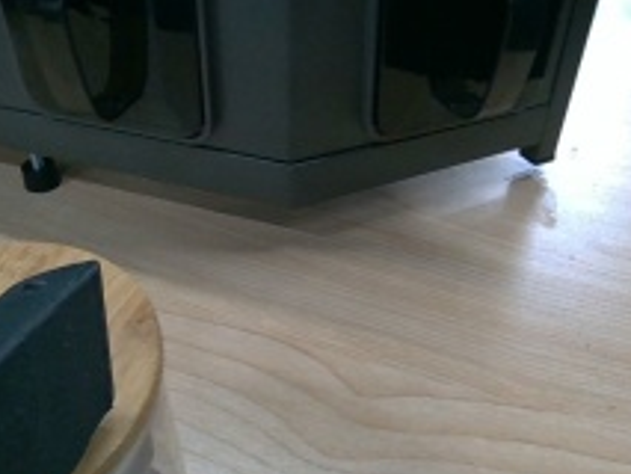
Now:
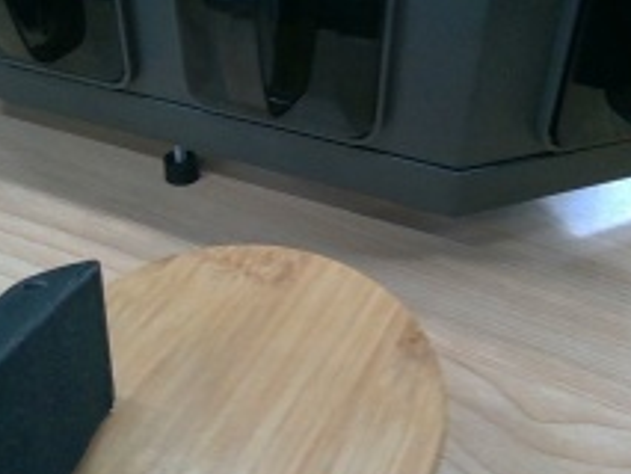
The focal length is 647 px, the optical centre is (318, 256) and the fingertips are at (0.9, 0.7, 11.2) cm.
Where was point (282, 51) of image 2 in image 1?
[117, 55]
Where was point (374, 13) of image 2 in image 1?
[190, 16]
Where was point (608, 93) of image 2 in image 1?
[432, 82]
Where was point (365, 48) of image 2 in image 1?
[186, 51]
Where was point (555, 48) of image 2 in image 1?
[364, 43]
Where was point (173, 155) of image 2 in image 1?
[30, 163]
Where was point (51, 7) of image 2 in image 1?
out of view
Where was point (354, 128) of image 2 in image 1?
[186, 128]
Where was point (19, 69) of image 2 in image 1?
out of view
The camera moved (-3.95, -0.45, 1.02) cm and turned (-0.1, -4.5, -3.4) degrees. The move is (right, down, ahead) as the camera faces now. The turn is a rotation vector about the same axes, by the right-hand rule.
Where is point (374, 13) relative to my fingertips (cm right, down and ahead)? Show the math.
In image 1: (190, 16)
Lens distortion: small
With the camera's turn undone = (190, 16) rotated by (0.1, 4.5, 3.4) degrees = (256, 12)
Disparity in x = 256 - 374 = -118 px
Pixels from centre = 256 - 318 = -62 px
Depth = (focal length * move right - pixels from centre * move ahead) / disparity = (647 * (-3.95) - (-62) * 1.02) / (-118) = (-2555.65 - (-63.24)) / (-118) = -2492.41 / (-118) = 21.1 cm
Right of the camera = (x - centre x) * depth / focal length = (374 - 318) * 21.1 / 647 = 1.8 cm
Down from the camera = (y - centre y) * depth / focal length = (13 - 256) * 21.1 / 647 = -7.9 cm
Offset = (right, down, depth) - fingertips = (1.8, -7.9, 21.1) - (0.9, 0.7, 11.2) = (0.9, -8.6, 9.9) cm
Between the fingers? no
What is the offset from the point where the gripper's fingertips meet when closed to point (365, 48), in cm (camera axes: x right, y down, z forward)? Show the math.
In image 1: (186, 51)
Lens distortion: small
With the camera's turn undone = (186, 51) rotated by (0.1, 4.5, 3.4) degrees = (250, 46)
Disparity in x = 250 - 365 = -115 px
Pixels from centre = 250 - 318 = -68 px
Depth = (focal length * move right - pixels from centre * move ahead) / disparity = (647 * (-3.95) - (-68) * 1.02) / (-115) = (-2555.65 - (-69.36)) / (-115) = -2486.29 / (-115) = 21.6 cm
Right of the camera = (x - centre x) * depth / focal length = (365 - 318) * 21.6 / 647 = 1.6 cm
Down from the camera = (y - centre y) * depth / focal length = (48 - 256) * 21.6 / 647 = -6.9 cm
Offset = (right, down, depth) - fingertips = (1.6, -6.9, 21.6) - (0.9, 0.7, 11.2) = (0.7, -7.6, 10.4) cm
Between the fingers? no
